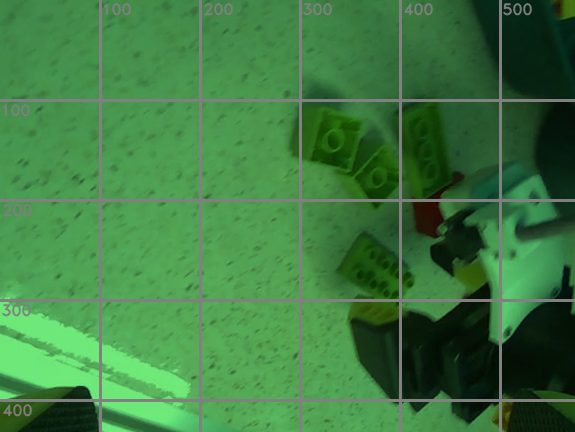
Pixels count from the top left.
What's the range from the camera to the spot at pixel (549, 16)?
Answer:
About 11 inches
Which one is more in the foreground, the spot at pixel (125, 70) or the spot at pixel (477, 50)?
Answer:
The spot at pixel (125, 70)
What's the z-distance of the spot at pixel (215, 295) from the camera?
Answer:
About 11 inches
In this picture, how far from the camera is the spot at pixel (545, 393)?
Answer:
About 3 inches
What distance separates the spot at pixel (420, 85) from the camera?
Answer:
About 13 inches
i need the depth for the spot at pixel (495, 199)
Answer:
About 9 inches
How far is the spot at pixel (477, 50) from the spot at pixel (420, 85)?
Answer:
About 2 inches
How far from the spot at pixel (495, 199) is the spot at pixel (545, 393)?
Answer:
About 6 inches
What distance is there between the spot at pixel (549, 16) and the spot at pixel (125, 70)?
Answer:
About 9 inches
